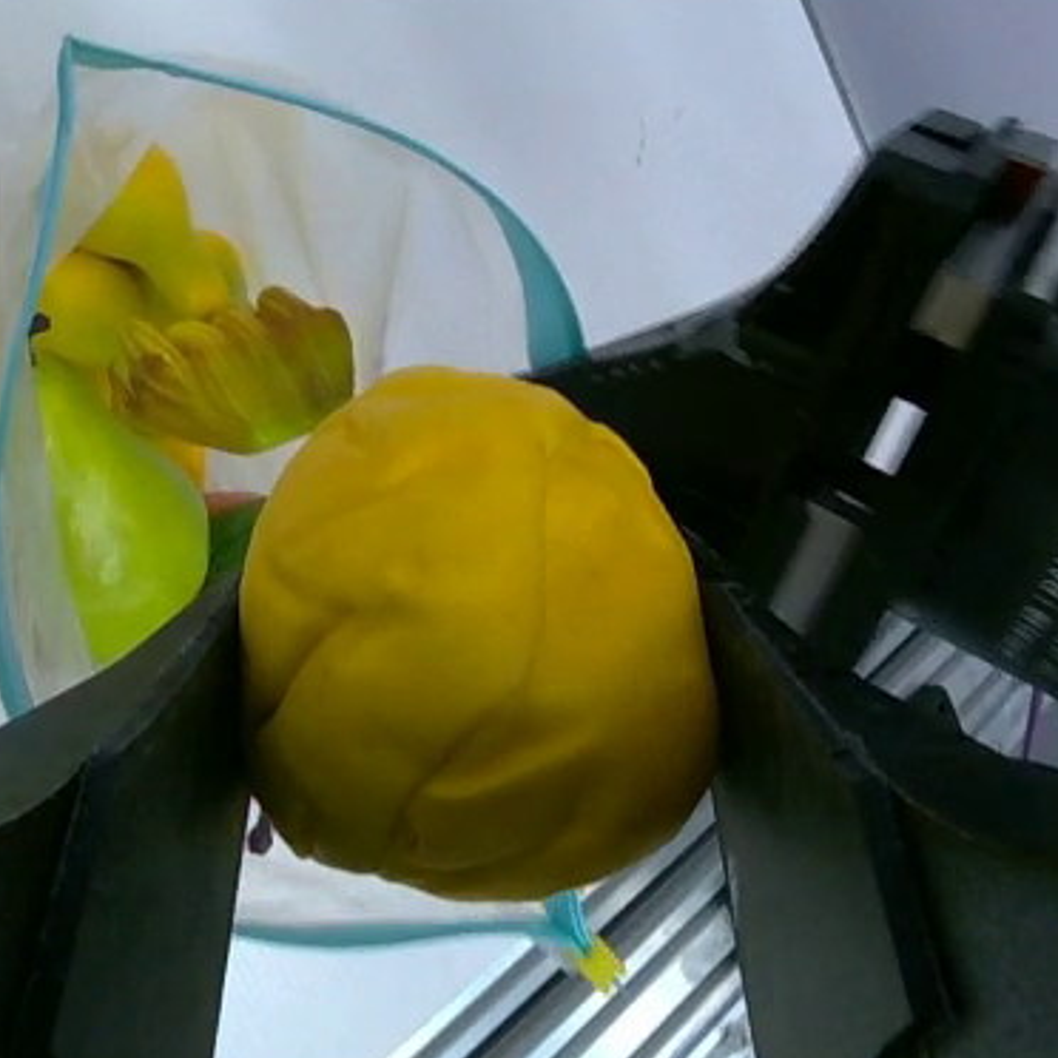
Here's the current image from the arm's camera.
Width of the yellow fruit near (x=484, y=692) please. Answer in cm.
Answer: 5.3 centimetres
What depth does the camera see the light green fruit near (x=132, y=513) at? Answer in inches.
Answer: 11.2 inches
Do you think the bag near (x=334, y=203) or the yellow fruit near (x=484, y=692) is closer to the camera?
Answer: the yellow fruit
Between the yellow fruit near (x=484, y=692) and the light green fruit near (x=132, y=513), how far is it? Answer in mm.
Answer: 195 millimetres
